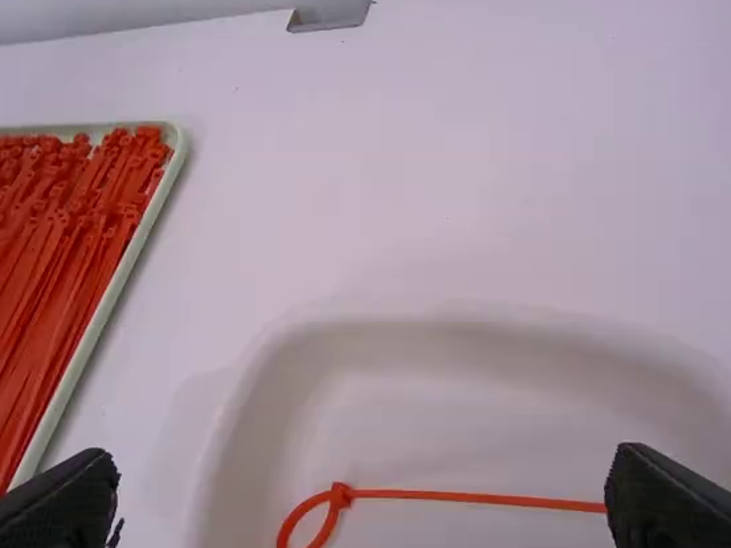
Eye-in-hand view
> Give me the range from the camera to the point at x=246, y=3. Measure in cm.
Around 43.7 cm.
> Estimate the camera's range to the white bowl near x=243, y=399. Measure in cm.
The camera is 21.1 cm from the white bowl near x=243, y=399.
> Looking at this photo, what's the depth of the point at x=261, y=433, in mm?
About 218 mm.
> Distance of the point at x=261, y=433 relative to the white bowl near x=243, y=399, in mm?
Just about 19 mm.
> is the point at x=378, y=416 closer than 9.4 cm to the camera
No
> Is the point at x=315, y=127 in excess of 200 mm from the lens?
Yes
